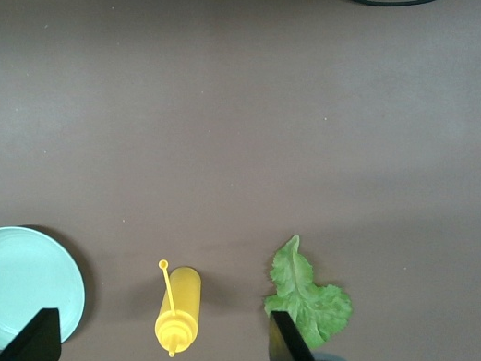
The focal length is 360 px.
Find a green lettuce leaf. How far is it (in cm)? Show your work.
Location: (321, 309)
Endpoints: (273, 263), (332, 334)
Size in the image = √((332 − 273)² + (334 − 263)²) = 92 px
Physical size ≈ 13.8 cm
Depth = focal length × physical size / size in the image = 360 × 13.8 / 92 = 54.0 cm
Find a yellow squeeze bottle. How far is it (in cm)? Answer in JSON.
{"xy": [175, 328], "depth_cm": 38.2}
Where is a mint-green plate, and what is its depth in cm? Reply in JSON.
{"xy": [14, 272], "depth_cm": 53.7}
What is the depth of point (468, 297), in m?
0.51
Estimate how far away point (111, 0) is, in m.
0.48
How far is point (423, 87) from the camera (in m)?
0.47
